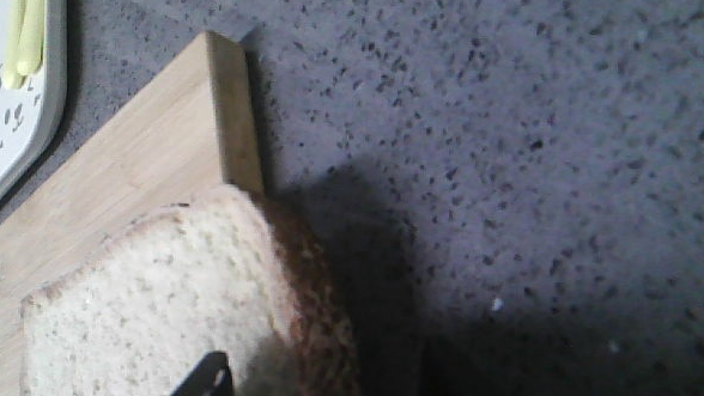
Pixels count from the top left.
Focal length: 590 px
Input: Which way, right or left, should the cutting board at pixel x=183, y=139 be shifted to be centred horizontally in the image?
Output: Right
Input: Would the bread at pixel x=225, y=274 need to be nudged right or left to be horizontally centred in the image?
Output: Right
Input: In this photo, would you say the cutting board at pixel x=183, y=139 is down or up from the bread at pixel x=225, y=274?
Output: Up
